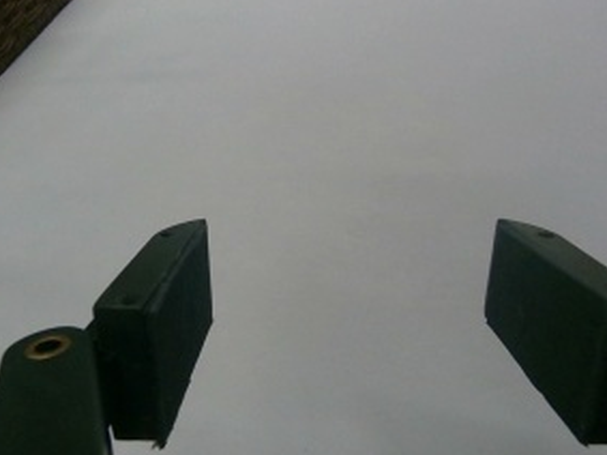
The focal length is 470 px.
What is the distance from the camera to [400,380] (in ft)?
0.55

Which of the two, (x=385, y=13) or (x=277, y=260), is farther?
(x=385, y=13)

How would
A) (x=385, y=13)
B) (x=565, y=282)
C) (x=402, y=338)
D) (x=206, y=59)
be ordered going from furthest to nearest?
1. (x=206, y=59)
2. (x=385, y=13)
3. (x=402, y=338)
4. (x=565, y=282)

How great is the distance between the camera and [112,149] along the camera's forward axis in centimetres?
30.7

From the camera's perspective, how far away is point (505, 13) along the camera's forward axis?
264 mm

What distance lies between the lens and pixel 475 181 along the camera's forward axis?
0.682 feet

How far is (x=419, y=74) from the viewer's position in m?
0.26

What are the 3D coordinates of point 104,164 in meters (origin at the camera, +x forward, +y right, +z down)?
(0.301, -0.128, -0.041)

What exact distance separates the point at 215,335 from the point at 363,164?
0.11m

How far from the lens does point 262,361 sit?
19.0 cm

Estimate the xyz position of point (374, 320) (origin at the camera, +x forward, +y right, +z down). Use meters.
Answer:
(0.185, 0.028, 0.037)

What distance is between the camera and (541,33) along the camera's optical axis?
0.814 feet

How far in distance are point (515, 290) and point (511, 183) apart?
124mm

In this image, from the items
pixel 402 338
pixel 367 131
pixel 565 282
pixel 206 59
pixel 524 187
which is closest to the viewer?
pixel 565 282

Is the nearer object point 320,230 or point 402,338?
point 402,338

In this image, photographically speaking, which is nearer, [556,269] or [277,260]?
[556,269]

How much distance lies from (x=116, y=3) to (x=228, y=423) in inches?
16.21

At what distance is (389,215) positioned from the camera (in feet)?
0.69

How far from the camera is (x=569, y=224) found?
18.4 cm

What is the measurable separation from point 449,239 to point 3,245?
0.862 feet

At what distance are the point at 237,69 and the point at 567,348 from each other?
28.3 cm

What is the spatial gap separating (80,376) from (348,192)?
0.575 ft

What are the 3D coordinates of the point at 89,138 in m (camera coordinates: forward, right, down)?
(0.324, -0.149, -0.062)
